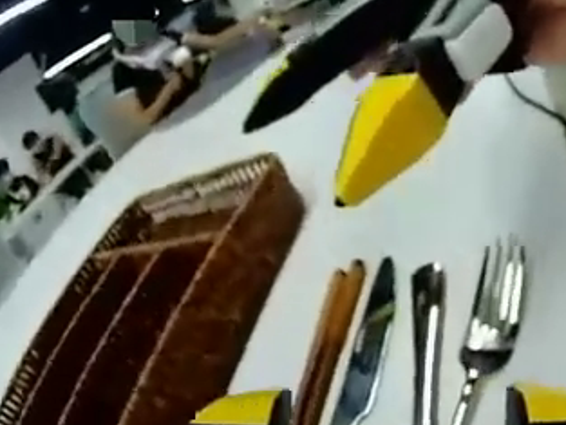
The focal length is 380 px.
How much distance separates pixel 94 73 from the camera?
352.0 centimetres

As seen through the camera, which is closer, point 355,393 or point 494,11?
point 494,11

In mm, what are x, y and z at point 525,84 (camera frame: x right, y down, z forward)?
(232, -134, 309)

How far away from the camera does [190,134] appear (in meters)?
0.826

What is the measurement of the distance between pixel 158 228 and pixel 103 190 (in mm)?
565

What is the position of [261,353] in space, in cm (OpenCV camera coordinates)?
(-1.6, 8.5, 22.3)

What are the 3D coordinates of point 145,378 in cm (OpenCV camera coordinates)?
(-7.8, 8.5, 18.2)

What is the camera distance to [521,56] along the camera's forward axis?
6.00 inches

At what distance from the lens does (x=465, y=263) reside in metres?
0.193

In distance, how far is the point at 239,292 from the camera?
25.0 centimetres

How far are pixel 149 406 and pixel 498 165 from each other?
0.273m

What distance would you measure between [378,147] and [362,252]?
14.4cm

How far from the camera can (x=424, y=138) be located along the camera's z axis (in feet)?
0.382

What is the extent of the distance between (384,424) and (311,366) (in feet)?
0.174

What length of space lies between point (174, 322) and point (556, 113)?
31.9 cm

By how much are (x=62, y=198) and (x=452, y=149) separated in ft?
9.285

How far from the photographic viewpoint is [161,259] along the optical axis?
300 mm

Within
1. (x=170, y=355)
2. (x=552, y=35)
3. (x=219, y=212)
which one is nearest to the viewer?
(x=552, y=35)

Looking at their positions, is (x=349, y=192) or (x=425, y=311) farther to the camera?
(x=425, y=311)

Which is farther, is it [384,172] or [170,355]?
[170,355]

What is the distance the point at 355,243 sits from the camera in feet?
0.846

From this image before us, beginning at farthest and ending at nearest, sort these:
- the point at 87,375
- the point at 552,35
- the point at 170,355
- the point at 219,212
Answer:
the point at 219,212 → the point at 87,375 → the point at 170,355 → the point at 552,35

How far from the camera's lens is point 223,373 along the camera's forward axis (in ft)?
0.729
